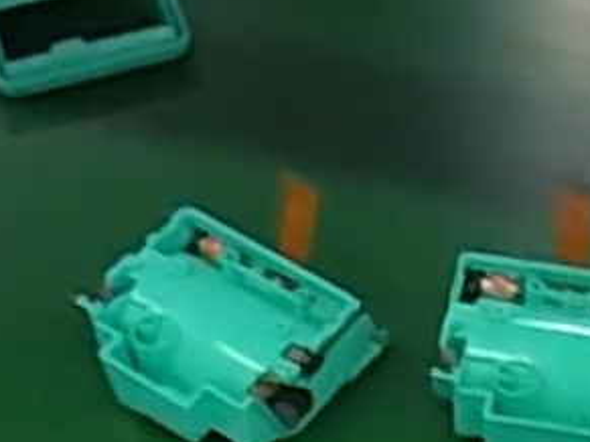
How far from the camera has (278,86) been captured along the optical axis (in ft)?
3.428

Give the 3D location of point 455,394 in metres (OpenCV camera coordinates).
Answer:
(0.050, 0.054, 0.452)

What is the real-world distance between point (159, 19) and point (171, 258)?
6.82 inches

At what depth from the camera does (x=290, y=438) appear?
0.480 meters

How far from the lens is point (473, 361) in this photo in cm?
45.6

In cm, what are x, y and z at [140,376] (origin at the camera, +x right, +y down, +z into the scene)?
(-4.9, 5.0, 47.3)

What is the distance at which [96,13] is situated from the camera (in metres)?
0.640

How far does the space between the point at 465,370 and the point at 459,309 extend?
2.3 cm

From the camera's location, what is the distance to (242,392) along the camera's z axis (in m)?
0.461

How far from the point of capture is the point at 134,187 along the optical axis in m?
0.626

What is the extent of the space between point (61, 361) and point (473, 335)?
16.4cm

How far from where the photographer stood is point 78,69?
0.628 m

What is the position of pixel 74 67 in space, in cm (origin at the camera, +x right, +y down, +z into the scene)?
(-9.1, -6.3, 62.7)

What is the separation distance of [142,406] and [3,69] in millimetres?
202

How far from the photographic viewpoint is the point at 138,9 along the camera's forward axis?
0.640 metres

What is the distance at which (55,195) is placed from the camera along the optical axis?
59.3 cm

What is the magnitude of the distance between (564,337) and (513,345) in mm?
16
